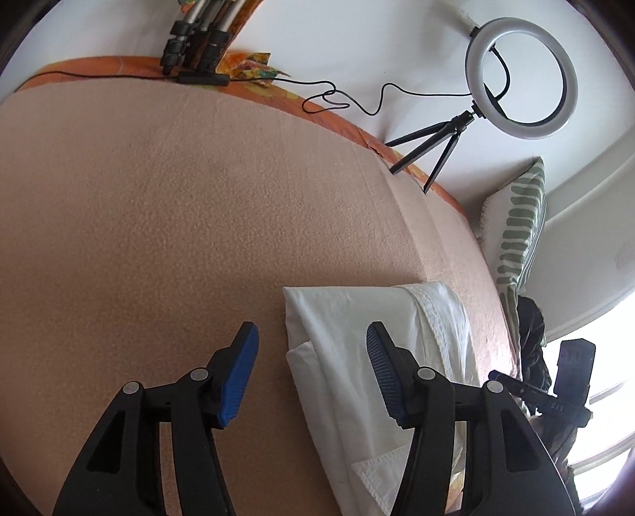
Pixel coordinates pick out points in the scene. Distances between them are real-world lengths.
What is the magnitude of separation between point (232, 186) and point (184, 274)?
0.081m

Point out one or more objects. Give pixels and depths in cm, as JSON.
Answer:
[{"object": "small tripod", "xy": [454, 126], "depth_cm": 33.6}, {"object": "pink blanket", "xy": [179, 218], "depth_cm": 13.9}]

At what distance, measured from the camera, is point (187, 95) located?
0.193 m

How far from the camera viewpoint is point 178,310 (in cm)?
11.8

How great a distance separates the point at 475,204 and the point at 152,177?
981 millimetres

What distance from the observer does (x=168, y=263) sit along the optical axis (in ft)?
0.408

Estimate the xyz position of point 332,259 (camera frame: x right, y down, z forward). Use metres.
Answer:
(0.016, -0.003, 0.204)

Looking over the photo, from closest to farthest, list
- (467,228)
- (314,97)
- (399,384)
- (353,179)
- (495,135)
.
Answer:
(399,384) → (353,179) → (314,97) → (495,135) → (467,228)

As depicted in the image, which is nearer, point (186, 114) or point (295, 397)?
point (295, 397)

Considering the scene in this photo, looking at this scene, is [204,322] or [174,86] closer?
[204,322]

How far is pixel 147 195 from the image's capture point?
5.18 inches

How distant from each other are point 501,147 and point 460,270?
0.457 m

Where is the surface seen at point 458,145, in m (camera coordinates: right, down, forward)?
(0.369, -0.301, 0.492)

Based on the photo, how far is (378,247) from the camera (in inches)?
9.98

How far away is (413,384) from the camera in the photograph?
0.072 metres

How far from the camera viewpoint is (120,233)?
112 millimetres

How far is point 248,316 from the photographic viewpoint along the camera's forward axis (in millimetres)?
140

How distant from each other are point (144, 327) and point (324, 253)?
145 mm
